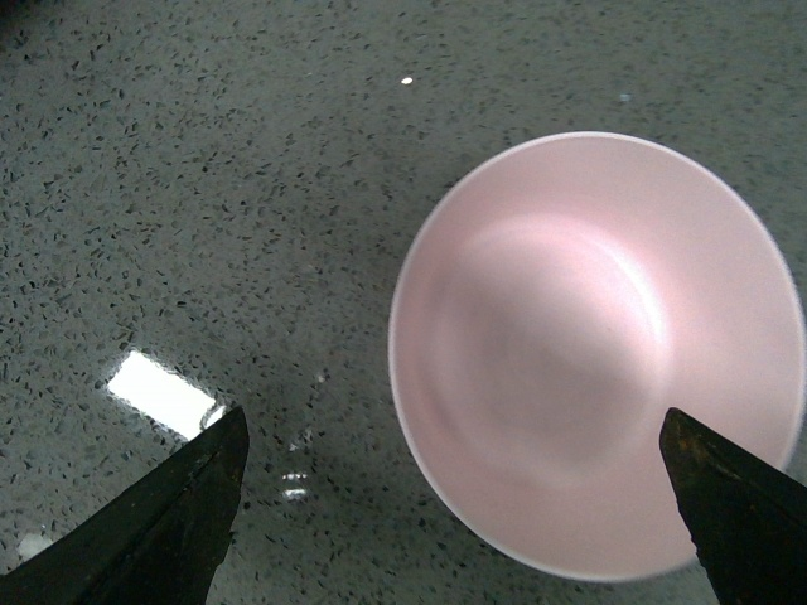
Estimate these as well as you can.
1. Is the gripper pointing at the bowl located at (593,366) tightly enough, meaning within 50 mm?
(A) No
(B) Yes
(A) No
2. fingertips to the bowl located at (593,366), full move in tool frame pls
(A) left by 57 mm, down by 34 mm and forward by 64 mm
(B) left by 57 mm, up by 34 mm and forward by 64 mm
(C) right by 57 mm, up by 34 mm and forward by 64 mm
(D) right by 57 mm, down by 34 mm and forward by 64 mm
(D) right by 57 mm, down by 34 mm and forward by 64 mm
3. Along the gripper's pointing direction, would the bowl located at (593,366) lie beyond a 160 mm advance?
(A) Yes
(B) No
(B) No
